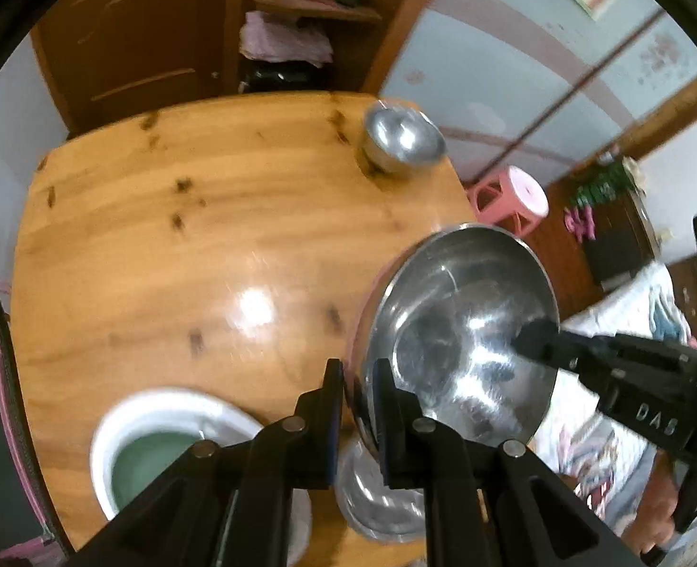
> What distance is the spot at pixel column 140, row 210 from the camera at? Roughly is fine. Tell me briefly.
The range from the camera to the spot at pixel column 140, row 210 is 27 centimeters.
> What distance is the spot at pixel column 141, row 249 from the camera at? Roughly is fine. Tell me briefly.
The range from the camera to the spot at pixel column 141, row 249 is 26 centimeters.
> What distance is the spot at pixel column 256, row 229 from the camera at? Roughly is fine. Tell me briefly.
The range from the camera to the spot at pixel column 256, row 229 is 30 centimeters.
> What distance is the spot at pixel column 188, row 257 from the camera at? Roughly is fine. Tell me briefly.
The range from the camera to the spot at pixel column 188, row 257 is 27 centimeters.
